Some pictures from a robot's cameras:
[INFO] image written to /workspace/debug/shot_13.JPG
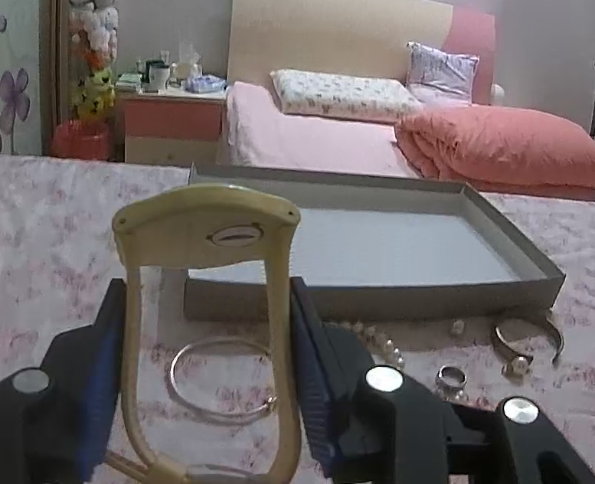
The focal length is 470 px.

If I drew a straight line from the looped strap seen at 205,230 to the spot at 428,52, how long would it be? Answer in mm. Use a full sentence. The direct distance between the looped strap seen at 205,230 and the spot at 428,52 works out to 2386 mm.
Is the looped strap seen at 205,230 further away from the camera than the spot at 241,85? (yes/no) No.
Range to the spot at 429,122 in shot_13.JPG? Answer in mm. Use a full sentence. The spot at 429,122 in shot_13.JPG appears at a camera distance of 1486 mm.
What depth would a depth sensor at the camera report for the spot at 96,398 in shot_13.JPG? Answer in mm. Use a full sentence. The camera is separated from the spot at 96,398 in shot_13.JPG by 76 mm.
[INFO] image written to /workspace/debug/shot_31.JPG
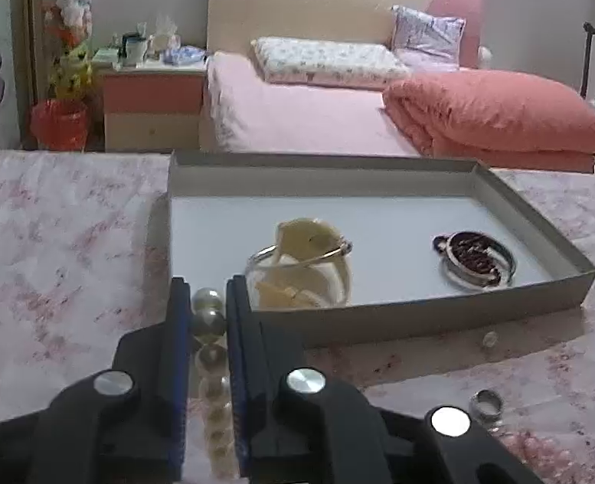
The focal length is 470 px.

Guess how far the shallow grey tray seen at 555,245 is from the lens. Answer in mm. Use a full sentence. The estimated depth of the shallow grey tray seen at 555,245 from the camera is 374 mm.
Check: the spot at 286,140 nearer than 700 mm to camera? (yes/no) No.
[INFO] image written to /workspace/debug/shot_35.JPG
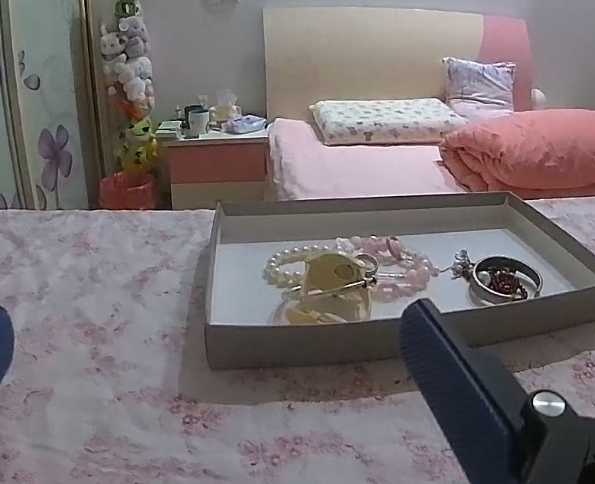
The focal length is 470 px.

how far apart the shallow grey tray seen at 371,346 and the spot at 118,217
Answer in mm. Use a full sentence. As the crow flies, the shallow grey tray seen at 371,346 to the spot at 118,217 is 340 mm.
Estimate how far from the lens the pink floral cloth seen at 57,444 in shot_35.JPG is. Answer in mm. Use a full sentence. The camera sees the pink floral cloth seen at 57,444 in shot_35.JPG at a depth of 217 mm.
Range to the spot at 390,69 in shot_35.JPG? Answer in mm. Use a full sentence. The camera sees the spot at 390,69 in shot_35.JPG at a depth of 2195 mm.
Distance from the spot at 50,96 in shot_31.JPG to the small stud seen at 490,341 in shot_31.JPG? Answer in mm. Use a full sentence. Going straight from the small stud seen at 490,341 in shot_31.JPG to the spot at 50,96 in shot_31.JPG covers 2142 mm.
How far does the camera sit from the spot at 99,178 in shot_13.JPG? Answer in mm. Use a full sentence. Relative to the camera, the spot at 99,178 in shot_13.JPG sits at a depth of 481 mm.
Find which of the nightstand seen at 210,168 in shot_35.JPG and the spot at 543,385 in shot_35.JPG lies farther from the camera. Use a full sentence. Of the nightstand seen at 210,168 in shot_35.JPG and the spot at 543,385 in shot_35.JPG, the one with the larger depth is the nightstand seen at 210,168 in shot_35.JPG.
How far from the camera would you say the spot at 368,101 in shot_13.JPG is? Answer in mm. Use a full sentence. The camera depth at the spot at 368,101 in shot_13.JPG is 1932 mm.
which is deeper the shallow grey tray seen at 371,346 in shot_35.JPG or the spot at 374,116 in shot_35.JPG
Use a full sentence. Out of the shallow grey tray seen at 371,346 in shot_35.JPG and the spot at 374,116 in shot_35.JPG, the one further from the camera is the spot at 374,116 in shot_35.JPG.
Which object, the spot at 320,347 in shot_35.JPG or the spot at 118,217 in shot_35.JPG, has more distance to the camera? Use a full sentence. Of the spot at 320,347 in shot_35.JPG and the spot at 118,217 in shot_35.JPG, the camera is farther from the spot at 118,217 in shot_35.JPG.
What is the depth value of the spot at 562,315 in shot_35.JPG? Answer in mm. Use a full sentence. The depth of the spot at 562,315 in shot_35.JPG is 311 mm.
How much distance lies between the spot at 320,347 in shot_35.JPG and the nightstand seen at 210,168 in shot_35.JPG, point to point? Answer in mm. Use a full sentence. The nightstand seen at 210,168 in shot_35.JPG lies at a distance from the spot at 320,347 in shot_35.JPG of about 1822 mm.
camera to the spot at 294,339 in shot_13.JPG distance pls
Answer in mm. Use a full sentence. The spot at 294,339 in shot_13.JPG sits 103 mm from the camera.
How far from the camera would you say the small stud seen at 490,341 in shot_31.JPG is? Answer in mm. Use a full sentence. The small stud seen at 490,341 in shot_31.JPG is at a depth of 293 mm.
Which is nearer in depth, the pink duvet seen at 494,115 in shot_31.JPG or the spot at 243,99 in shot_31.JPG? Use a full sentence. From the camera's viewpoint, the closer of the pink duvet seen at 494,115 in shot_31.JPG and the spot at 243,99 in shot_31.JPG is the pink duvet seen at 494,115 in shot_31.JPG.
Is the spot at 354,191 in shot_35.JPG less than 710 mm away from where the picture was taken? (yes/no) No.
